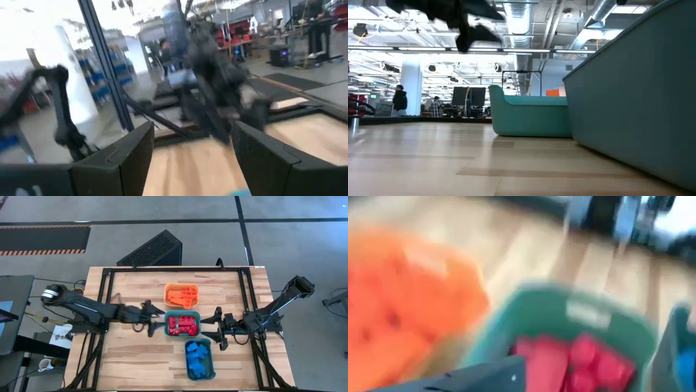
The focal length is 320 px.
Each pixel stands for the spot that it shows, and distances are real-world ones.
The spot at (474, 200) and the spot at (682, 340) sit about 438 millimetres from each other.
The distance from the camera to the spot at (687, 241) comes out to 547 millimetres.
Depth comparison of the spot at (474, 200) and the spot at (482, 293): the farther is the spot at (474, 200).
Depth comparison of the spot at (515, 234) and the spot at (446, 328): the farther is the spot at (515, 234).
